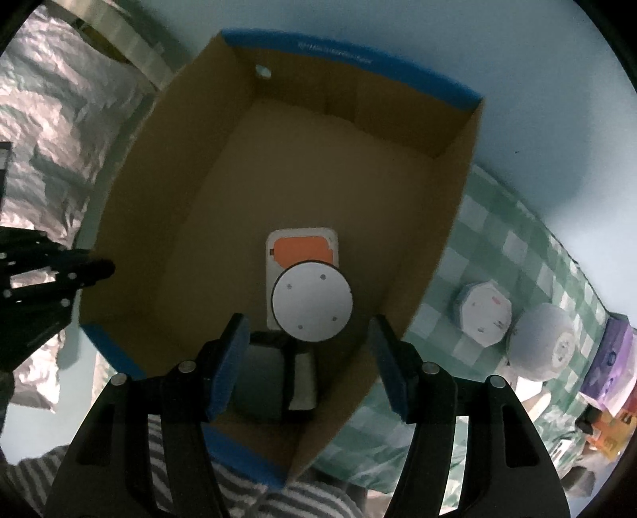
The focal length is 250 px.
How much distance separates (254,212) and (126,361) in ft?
0.620

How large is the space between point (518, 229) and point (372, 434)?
0.278 m

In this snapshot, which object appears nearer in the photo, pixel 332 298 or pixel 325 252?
pixel 332 298

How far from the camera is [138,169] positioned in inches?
6.25

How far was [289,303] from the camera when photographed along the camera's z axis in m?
0.175

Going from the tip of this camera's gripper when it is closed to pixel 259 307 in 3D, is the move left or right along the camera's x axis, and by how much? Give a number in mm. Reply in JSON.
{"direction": "left", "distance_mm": 48}

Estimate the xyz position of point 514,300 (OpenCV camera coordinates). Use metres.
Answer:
(0.225, 0.047, 0.194)

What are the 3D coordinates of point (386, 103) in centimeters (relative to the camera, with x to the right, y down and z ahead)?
(6.5, -12.7, 16.5)

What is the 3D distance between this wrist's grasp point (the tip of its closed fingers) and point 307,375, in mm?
85

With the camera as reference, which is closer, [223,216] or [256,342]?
[256,342]

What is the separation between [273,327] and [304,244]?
2.97 inches

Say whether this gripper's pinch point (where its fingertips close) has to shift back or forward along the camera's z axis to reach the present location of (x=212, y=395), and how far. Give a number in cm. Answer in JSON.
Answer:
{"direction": "back", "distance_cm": 6.5}

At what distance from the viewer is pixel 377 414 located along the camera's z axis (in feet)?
0.707

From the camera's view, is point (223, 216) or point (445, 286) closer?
point (445, 286)

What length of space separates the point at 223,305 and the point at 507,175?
338 mm

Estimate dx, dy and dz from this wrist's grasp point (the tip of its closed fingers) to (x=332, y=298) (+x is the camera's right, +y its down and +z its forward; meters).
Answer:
(0.016, -0.008, 0.041)

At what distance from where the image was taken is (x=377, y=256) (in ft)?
0.718

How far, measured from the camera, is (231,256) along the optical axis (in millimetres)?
241

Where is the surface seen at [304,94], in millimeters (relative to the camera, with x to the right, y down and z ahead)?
(-3, -163, 206)

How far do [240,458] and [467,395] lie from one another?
159mm

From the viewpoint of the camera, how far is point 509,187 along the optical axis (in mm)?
196

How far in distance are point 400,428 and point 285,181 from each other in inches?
11.58

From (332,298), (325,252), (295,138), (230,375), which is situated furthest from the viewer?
(295,138)

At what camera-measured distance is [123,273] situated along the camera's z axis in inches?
7.30

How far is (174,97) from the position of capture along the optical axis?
151 millimetres

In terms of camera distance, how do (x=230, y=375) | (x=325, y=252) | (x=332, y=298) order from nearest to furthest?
1. (x=230, y=375)
2. (x=332, y=298)
3. (x=325, y=252)

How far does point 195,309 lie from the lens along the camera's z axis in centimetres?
24.5
